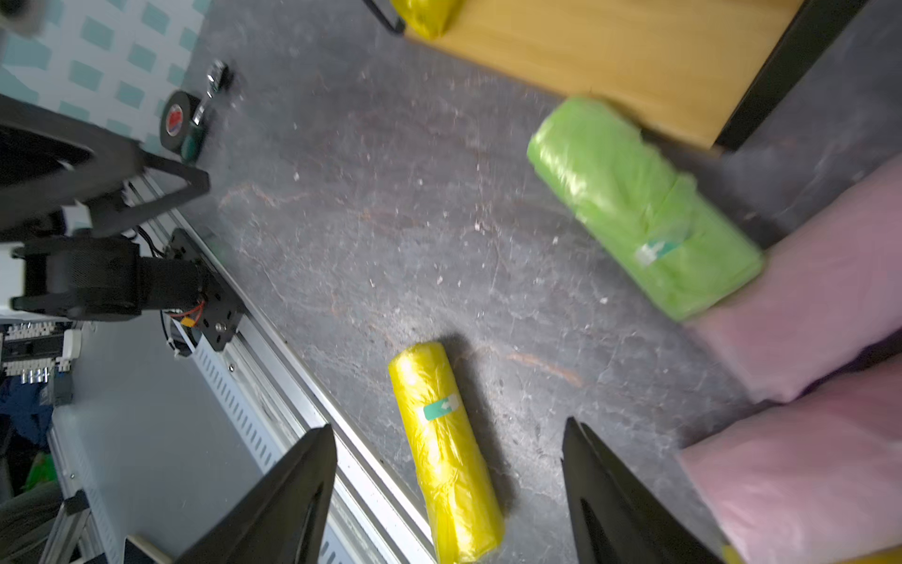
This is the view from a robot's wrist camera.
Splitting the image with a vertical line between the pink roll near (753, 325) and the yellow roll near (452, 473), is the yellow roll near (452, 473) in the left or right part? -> Left
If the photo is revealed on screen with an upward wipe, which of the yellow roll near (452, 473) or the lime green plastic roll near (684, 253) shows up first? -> The yellow roll
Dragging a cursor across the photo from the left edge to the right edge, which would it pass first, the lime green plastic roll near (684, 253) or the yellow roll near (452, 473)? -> The yellow roll
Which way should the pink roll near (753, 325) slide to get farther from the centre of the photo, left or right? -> Right
